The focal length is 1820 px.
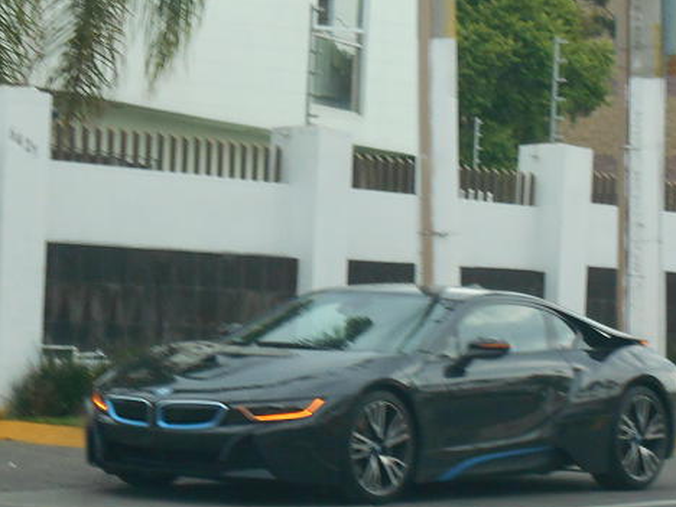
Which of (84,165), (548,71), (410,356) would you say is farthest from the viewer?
(548,71)

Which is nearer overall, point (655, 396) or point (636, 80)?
point (655, 396)

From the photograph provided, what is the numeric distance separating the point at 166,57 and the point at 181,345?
614 cm

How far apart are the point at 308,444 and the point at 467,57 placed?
33.6 m

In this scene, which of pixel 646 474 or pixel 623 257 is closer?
pixel 646 474

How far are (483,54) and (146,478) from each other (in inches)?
1294

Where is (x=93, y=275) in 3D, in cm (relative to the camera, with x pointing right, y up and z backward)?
(-218, -19, -1624)

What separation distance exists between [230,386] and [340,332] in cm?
123

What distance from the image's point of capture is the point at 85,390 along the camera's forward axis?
15.5 meters

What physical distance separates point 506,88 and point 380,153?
17.7 meters

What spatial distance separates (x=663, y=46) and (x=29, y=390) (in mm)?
7245

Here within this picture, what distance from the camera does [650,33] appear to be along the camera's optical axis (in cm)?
1808

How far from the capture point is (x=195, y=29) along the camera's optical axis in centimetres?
2217

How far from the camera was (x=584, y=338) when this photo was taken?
12.8 metres

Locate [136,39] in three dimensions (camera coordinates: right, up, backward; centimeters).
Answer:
(-241, 256, -2188)

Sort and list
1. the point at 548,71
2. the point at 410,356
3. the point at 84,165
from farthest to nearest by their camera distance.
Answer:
1. the point at 548,71
2. the point at 84,165
3. the point at 410,356

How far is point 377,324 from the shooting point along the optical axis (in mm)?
11860

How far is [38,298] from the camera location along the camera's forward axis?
15617mm

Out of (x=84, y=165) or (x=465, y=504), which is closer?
(x=465, y=504)

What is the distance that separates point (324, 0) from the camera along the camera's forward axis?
25.1 meters

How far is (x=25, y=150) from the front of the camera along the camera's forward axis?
1548 centimetres

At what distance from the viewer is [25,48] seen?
673 inches

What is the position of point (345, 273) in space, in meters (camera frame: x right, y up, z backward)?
(0.08, -0.20, -18.22)
